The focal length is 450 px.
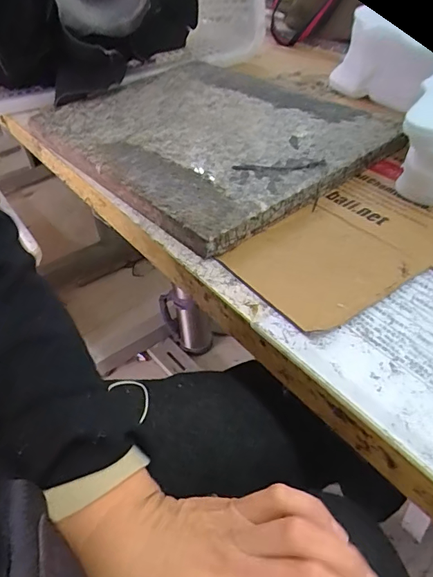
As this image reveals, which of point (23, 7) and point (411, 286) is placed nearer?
point (411, 286)

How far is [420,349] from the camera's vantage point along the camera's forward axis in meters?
0.308

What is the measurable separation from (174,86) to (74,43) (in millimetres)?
147

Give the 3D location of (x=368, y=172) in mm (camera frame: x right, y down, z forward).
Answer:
(164, -125, 482)

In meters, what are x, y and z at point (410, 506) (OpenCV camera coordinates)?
(0.353, 0.397, 0.811)

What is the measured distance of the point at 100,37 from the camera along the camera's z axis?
591mm

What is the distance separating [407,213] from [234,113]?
0.853 ft

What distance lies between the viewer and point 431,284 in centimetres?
35.1

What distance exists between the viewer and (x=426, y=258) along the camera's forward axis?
0.373m

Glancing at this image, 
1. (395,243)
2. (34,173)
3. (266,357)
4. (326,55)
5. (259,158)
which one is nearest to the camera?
(266,357)

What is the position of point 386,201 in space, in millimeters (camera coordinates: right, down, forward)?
(167, -85, 438)

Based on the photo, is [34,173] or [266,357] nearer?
[266,357]

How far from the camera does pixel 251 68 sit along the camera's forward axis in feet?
2.453

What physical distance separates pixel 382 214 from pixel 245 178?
5.36 inches

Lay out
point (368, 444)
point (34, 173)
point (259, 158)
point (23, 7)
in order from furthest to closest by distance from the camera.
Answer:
point (34, 173), point (23, 7), point (259, 158), point (368, 444)

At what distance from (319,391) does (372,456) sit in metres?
0.051

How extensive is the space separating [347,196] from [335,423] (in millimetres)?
244

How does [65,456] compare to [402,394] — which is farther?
[402,394]

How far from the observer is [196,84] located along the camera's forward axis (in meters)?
0.645

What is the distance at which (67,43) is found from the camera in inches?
23.25

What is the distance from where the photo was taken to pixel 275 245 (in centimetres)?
40.5

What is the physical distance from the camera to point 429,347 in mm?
308

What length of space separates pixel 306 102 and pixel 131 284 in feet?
3.699
